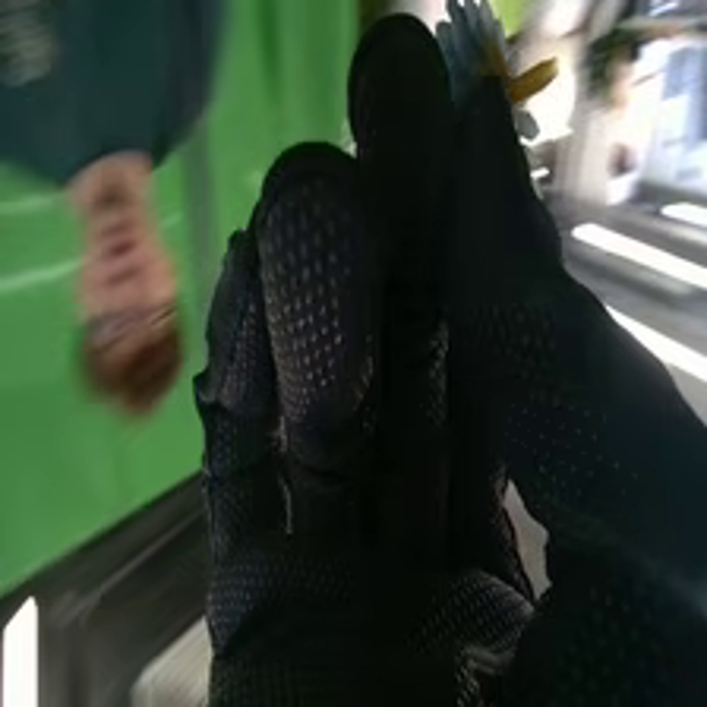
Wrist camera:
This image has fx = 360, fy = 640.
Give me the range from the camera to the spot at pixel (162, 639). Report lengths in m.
2.294 m or so.
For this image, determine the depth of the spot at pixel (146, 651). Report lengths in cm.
224.9 cm, roughly.
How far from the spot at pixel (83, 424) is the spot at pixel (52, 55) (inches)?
They're about 31.3 in apart.
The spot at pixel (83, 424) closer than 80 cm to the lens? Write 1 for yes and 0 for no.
0
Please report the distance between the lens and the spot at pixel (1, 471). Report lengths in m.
I'd say 1.025 m.
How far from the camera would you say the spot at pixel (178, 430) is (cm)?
136.8 cm from the camera.
